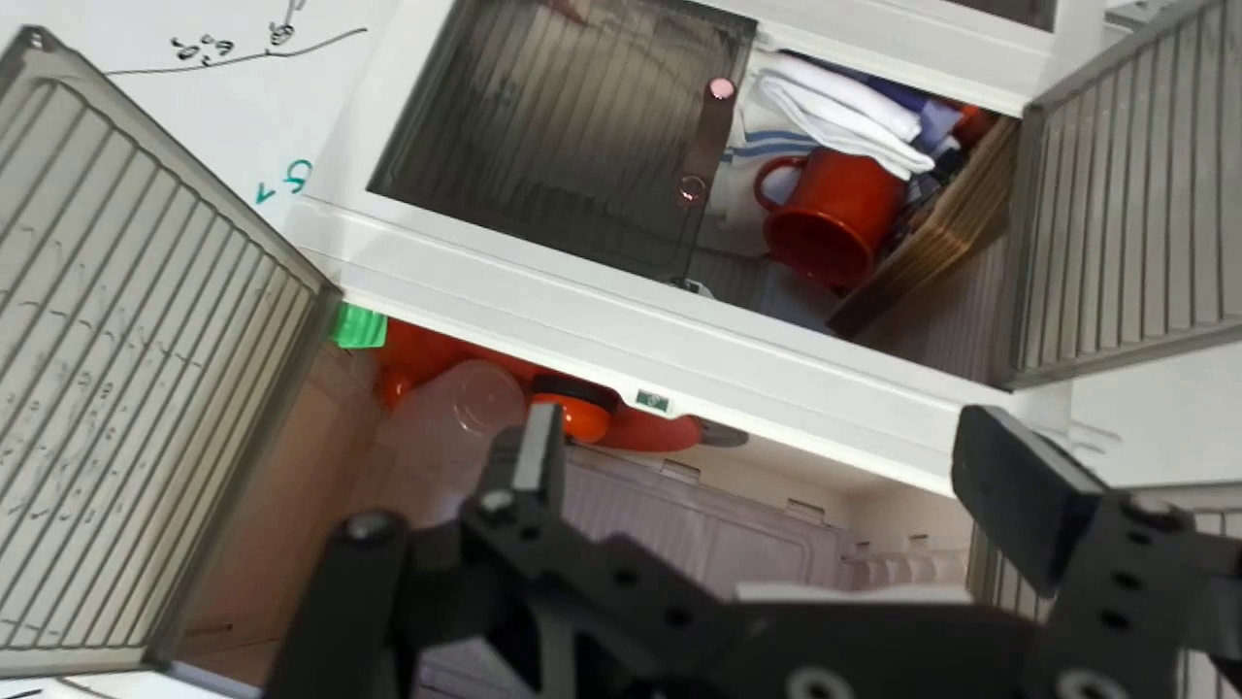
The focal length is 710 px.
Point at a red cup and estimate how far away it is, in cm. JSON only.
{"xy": [826, 229], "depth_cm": 55.3}
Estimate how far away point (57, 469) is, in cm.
28.6
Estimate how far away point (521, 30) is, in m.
0.476
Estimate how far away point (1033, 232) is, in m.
0.440
